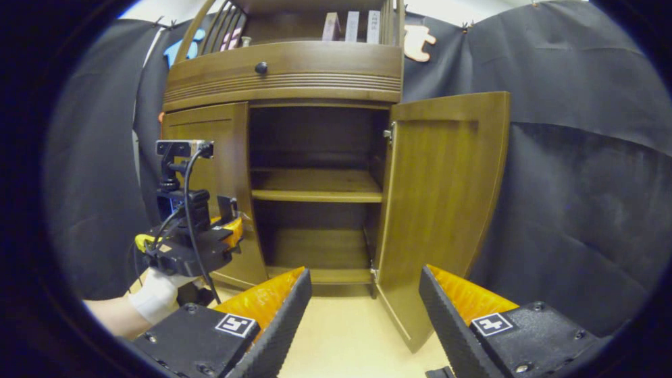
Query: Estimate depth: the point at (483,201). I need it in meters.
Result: From where the picture was taken, the point at (483,201) is about 0.172 m away.
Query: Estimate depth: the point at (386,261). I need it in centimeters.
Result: The point at (386,261) lies at roughly 47.3 cm from the camera.
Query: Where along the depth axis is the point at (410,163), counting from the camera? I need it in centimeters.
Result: In this image, the depth of the point at (410,163) is roughly 34.1 cm.
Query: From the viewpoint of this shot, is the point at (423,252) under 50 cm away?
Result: Yes
